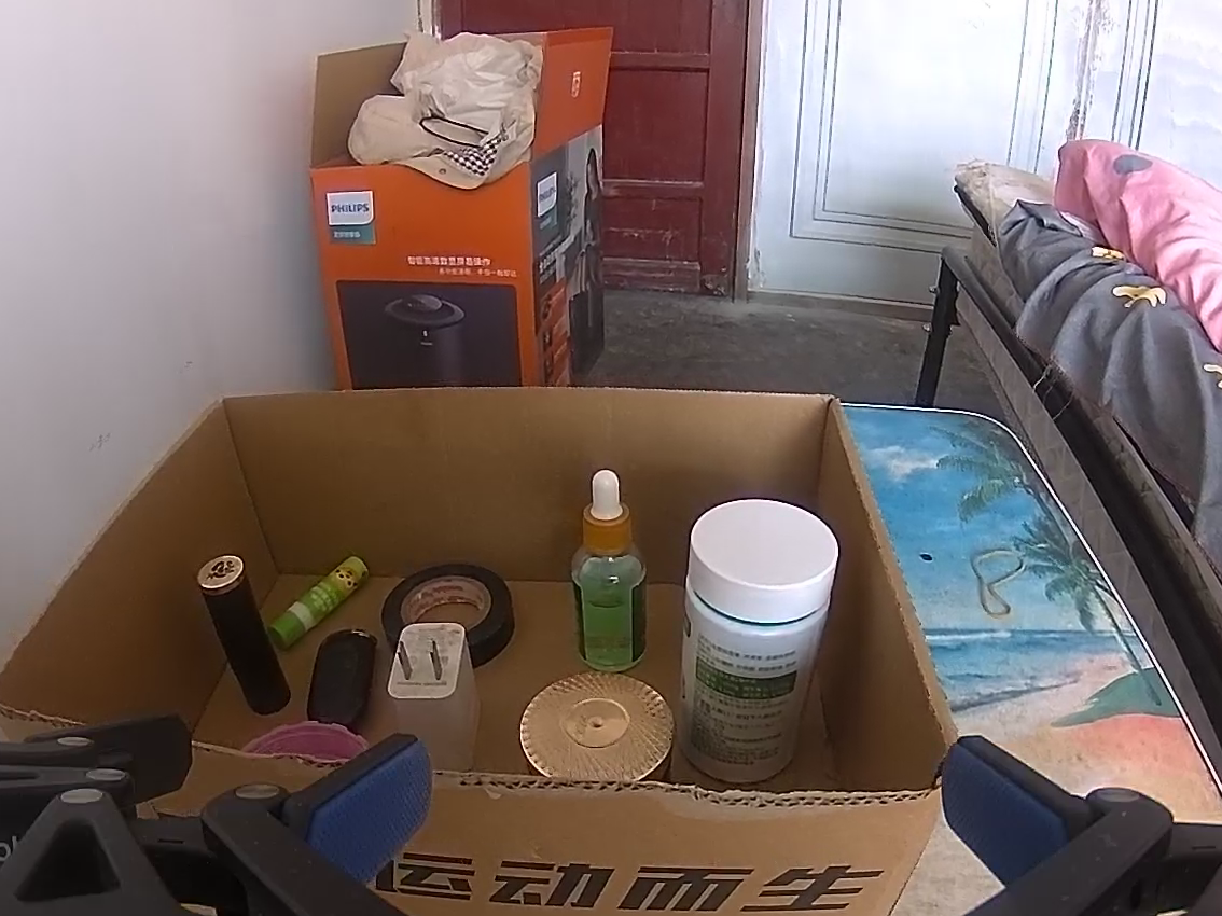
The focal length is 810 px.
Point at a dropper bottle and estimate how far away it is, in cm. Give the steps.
Location: (609, 570)
Endpoints: (571, 572), (644, 568)
Size in pixels = sqrt((644 - 571)^2 + (572 - 568)^2) = 73 px
Actual size ≈ 3.2 cm
Depth = focal length * actual size / size in pixels = 810 * 3.2 / 73 = 35.5 cm
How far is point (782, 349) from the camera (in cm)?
186.0
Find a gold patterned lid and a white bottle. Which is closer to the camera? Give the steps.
Gold patterned lid: at (592, 725), depth ≈ 29.5 cm
White bottle: at (759, 580), depth ≈ 26.6 cm
Compare the depths: 26.6 < 29.5
Closer to the camera: white bottle
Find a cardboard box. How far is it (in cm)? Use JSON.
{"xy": [297, 482], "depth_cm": 39.0}
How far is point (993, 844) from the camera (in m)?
0.103
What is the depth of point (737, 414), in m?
0.374
